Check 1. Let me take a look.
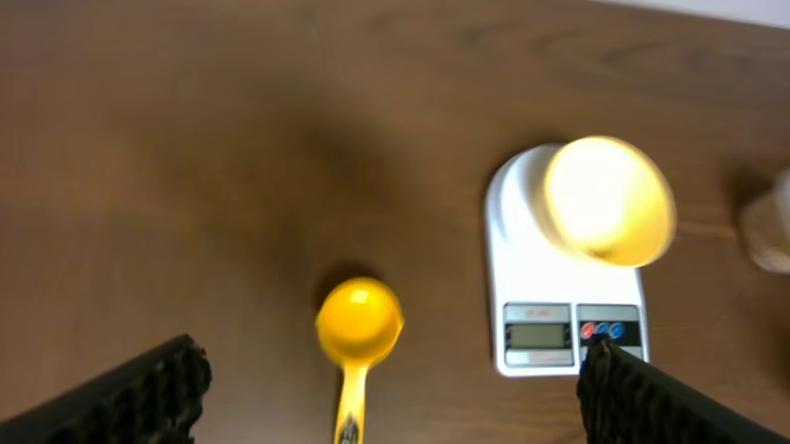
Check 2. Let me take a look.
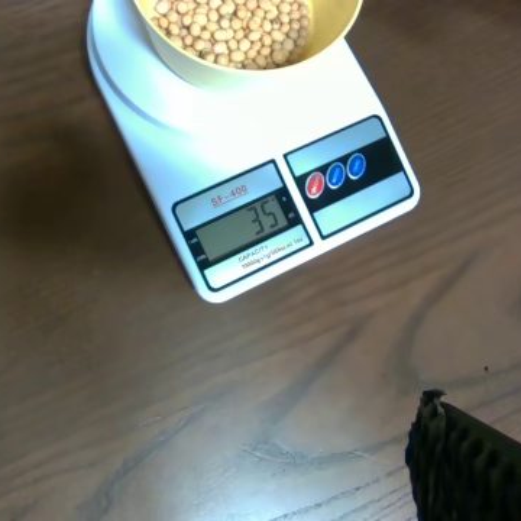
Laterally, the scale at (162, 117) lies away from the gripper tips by 0.7 in to the left.
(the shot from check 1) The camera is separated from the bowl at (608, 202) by 15.2 in.
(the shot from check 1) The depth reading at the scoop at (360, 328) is 12.9 in.
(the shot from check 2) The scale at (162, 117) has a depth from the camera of 10.4 in.
